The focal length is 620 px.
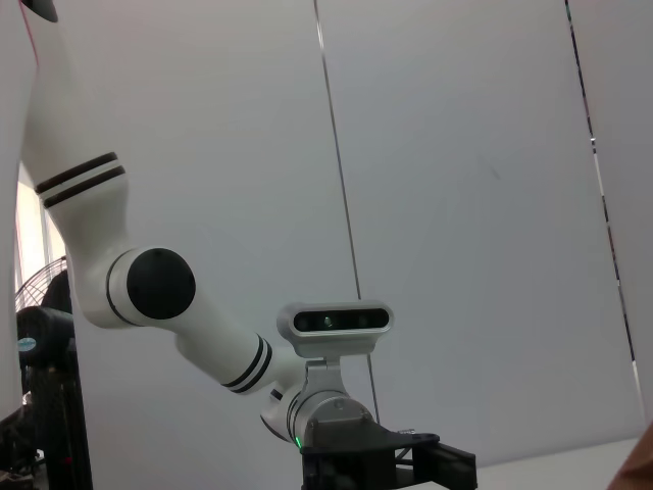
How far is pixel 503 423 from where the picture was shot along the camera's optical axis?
89.4cm

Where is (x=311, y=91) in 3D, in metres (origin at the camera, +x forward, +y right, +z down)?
(0.886, -0.031, -0.222)

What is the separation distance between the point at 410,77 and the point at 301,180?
23.0 cm

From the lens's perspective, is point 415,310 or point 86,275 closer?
point 86,275

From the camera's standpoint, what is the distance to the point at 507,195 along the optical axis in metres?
0.93

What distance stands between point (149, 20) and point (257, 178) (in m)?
0.26

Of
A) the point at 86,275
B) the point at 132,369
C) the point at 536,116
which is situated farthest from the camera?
the point at 536,116

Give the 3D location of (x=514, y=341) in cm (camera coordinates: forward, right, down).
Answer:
(91.1, 26.6, 13.9)

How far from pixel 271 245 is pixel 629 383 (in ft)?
1.89

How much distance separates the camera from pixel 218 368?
21.56 inches

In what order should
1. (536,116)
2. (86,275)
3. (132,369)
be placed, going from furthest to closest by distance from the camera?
1. (536,116)
2. (132,369)
3. (86,275)

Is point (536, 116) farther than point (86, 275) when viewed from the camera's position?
Yes

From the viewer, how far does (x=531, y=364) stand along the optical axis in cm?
91.2

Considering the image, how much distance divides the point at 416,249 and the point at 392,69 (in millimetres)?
268

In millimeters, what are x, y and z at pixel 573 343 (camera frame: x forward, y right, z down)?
(928, 359, 145)

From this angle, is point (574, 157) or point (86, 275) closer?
point (86, 275)

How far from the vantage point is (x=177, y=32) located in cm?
85.2

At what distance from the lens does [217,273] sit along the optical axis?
830 millimetres

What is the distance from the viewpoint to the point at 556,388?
0.92 metres

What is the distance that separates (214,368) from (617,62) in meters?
0.72

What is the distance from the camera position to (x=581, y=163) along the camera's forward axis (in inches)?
37.62

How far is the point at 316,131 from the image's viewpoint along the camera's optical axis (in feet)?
2.89

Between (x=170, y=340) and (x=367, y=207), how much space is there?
32.5 cm
